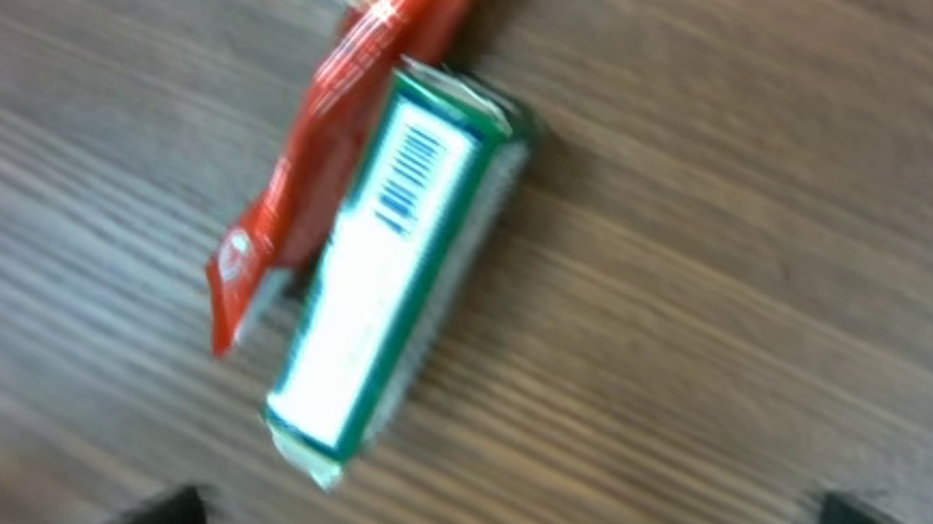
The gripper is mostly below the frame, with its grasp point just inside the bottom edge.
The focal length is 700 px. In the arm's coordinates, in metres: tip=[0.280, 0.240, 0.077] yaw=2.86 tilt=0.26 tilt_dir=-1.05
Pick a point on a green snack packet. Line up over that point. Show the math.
Green snack packet: pixel (455, 136)
Where the gripper would land: (574, 319)
Gap right in the picture ≈ -0.021 m
Gap up in the picture ≈ 0.048 m
Picture right, in the arm's axes = (cos(yaw), sin(yaw)) = (cos(2.86), sin(2.86)) = (-0.961, 0.278)
Picture up, in the arm's axes = (-sin(yaw), cos(yaw)) = (-0.278, -0.961)
Move = gap right × picture right + gap up × picture up = -0.021 × (-0.961, 0.278) + 0.048 × (-0.278, -0.961) = (0.007, -0.052) m
Goal = tip + move = (0.280, 0.240) + (0.007, -0.052) = (0.287, 0.188) m
Distance to move = √(0.007² + (-0.052)²) = 0.052 m
Lined up to begin with (within 0.02 m)? 0.052 ≥ 0.02, so no
